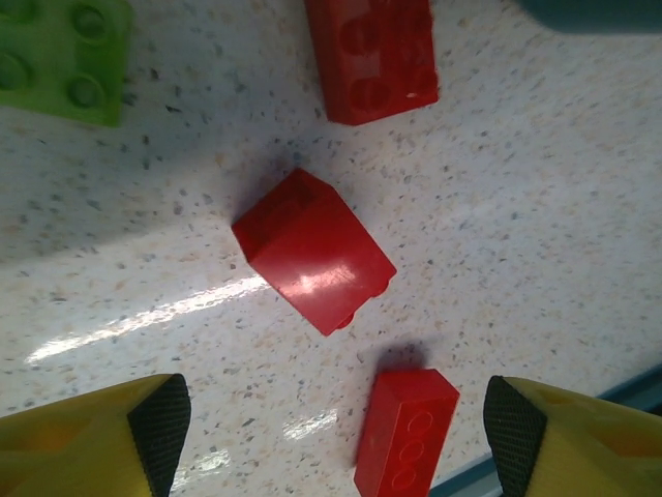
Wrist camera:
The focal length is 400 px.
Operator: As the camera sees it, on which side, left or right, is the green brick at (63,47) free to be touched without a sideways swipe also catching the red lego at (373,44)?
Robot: Left.
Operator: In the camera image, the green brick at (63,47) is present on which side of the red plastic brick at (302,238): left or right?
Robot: Left.
